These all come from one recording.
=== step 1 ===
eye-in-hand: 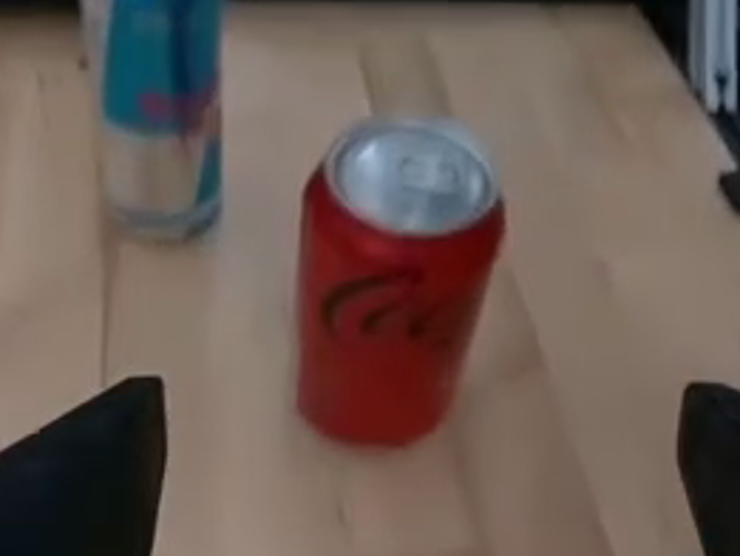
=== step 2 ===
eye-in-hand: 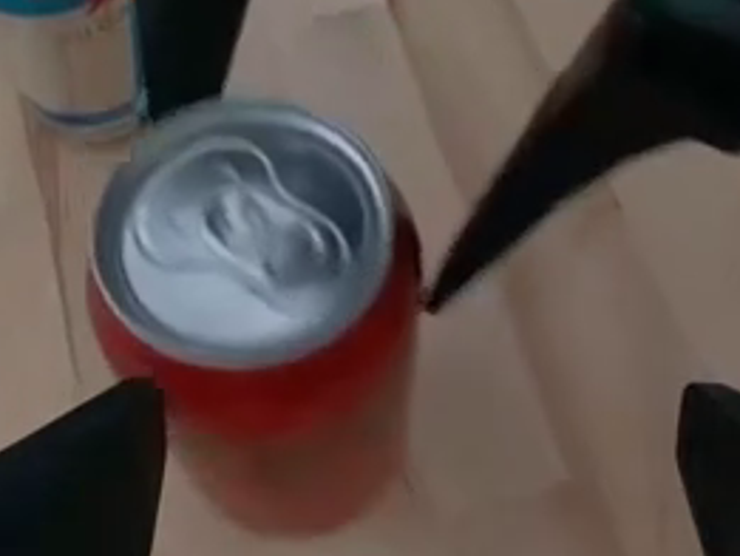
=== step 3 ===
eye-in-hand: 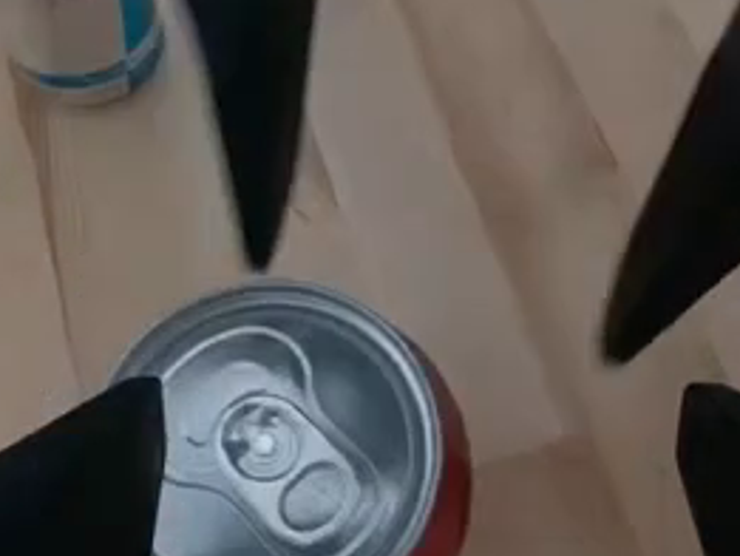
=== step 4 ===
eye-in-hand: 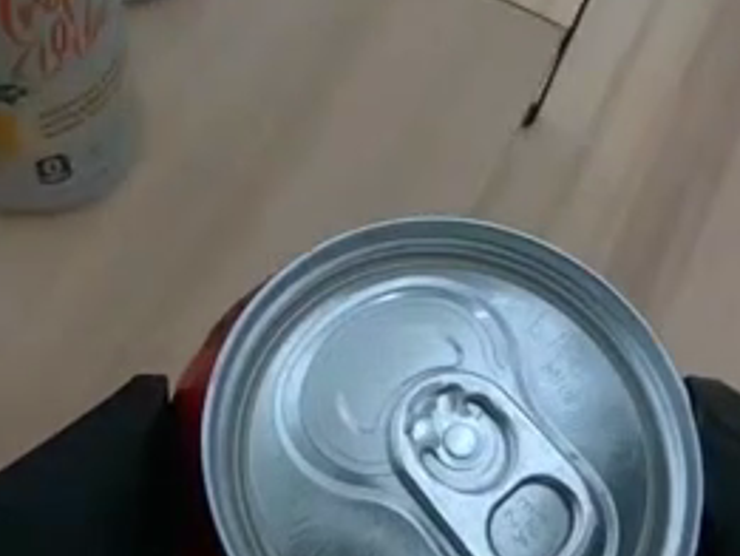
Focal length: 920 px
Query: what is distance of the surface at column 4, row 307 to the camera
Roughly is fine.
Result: Approx. 24 cm
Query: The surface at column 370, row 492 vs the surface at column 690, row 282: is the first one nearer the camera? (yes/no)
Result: Yes
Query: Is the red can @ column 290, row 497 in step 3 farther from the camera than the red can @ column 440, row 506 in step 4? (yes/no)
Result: Yes
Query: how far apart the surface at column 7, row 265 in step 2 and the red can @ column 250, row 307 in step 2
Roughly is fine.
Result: Approx. 17 cm
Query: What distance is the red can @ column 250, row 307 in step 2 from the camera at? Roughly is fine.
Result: Approx. 16 cm
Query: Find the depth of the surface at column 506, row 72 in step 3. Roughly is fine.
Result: Approx. 32 cm
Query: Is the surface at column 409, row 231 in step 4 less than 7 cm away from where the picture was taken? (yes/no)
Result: No
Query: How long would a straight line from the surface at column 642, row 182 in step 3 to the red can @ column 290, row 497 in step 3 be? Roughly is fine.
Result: Approx. 20 cm
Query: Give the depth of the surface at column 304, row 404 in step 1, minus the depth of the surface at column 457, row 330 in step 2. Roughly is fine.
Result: 6 cm
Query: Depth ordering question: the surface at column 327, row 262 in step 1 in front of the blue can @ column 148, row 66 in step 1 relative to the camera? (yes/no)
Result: Yes
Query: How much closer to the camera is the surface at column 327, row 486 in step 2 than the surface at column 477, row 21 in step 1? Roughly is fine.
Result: 38 cm
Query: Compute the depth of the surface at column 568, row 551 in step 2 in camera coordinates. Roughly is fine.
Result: Approx. 26 cm
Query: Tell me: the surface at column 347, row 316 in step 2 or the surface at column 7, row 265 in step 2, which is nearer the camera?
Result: The surface at column 347, row 316 in step 2
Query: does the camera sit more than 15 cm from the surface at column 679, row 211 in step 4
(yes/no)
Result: Yes
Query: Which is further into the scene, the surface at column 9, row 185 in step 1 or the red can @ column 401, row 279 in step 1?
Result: The surface at column 9, row 185 in step 1
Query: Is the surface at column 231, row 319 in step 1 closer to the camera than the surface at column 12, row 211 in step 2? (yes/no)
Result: No
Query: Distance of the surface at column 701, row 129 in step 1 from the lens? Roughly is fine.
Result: Approx. 53 cm
